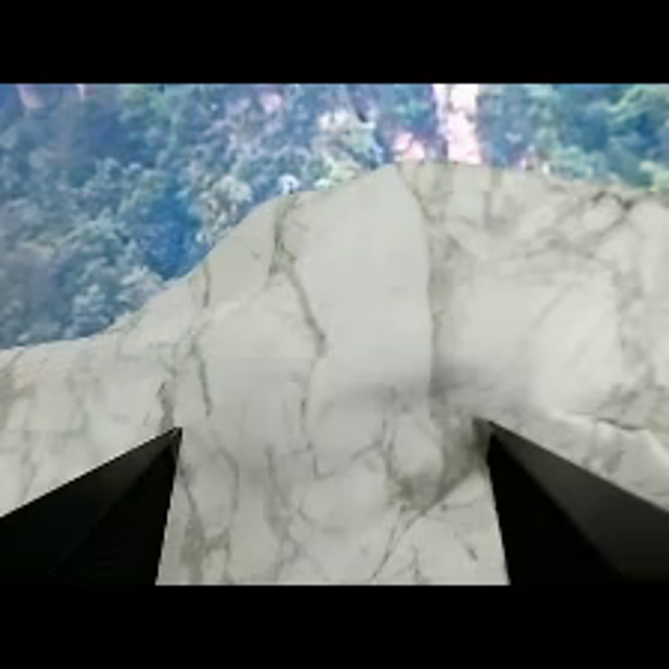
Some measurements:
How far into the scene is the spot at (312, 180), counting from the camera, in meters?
Depth: 0.245 m.
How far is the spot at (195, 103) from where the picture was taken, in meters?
Roughly 0.251 m from the viewpoint.
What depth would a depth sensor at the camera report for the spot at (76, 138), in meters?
It's 0.259 m away.
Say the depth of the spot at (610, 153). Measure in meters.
Roughly 0.229 m.
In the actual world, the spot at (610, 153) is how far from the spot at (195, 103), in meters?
0.140 m or so.
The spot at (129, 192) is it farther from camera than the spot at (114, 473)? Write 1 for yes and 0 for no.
1
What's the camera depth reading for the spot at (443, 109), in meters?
Around 0.237 m.
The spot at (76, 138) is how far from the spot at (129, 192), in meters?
About 0.028 m apart.
